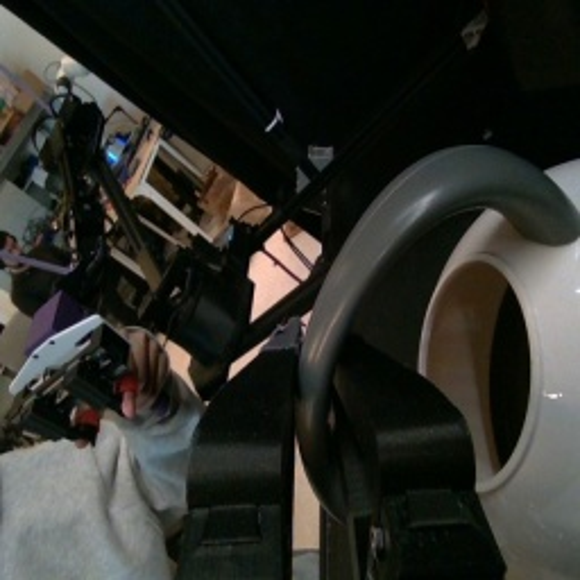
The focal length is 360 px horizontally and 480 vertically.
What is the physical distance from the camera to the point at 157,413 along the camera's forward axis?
0.481 metres

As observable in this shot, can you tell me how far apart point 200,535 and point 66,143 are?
611mm

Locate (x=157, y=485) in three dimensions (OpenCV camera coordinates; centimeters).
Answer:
(-21.4, 23.6, 56.2)

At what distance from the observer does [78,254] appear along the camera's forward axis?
0.424 metres

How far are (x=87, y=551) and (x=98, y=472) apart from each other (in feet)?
0.284

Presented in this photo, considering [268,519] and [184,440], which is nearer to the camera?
[268,519]

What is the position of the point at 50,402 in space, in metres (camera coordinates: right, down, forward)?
(-0.242, 0.086, 0.355)

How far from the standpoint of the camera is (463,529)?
6.7 cm

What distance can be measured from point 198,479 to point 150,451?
0.514m

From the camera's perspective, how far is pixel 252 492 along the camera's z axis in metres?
0.071

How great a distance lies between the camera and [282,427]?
0.249ft

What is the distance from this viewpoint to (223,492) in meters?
0.071

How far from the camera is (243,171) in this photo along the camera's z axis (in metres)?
0.703

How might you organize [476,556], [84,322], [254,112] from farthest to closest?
[254,112] → [84,322] → [476,556]

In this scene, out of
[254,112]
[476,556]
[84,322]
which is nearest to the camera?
[476,556]

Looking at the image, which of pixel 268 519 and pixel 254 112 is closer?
pixel 268 519

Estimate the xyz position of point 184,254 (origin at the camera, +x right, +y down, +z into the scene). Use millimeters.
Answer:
(-160, -37, 531)

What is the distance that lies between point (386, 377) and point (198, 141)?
646mm

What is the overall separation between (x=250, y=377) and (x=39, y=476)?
0.624 meters

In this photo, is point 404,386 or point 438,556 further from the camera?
point 404,386

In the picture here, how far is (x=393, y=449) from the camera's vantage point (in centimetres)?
7.1

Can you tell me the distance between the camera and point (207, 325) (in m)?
0.530

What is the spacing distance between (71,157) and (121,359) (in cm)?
32.3
